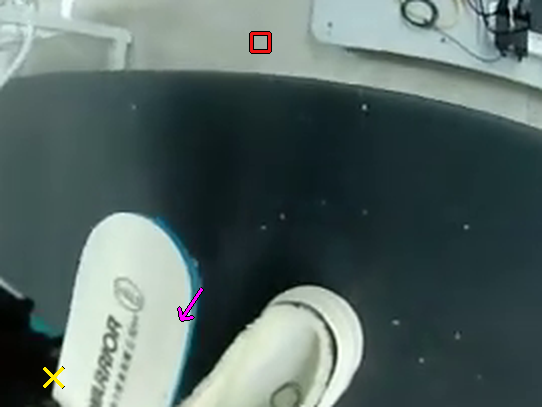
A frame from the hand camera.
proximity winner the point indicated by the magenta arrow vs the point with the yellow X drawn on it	The point indicated by the magenta arrow.
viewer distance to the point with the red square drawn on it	45.8 inches.
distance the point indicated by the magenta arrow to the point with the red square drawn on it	44.8 inches.
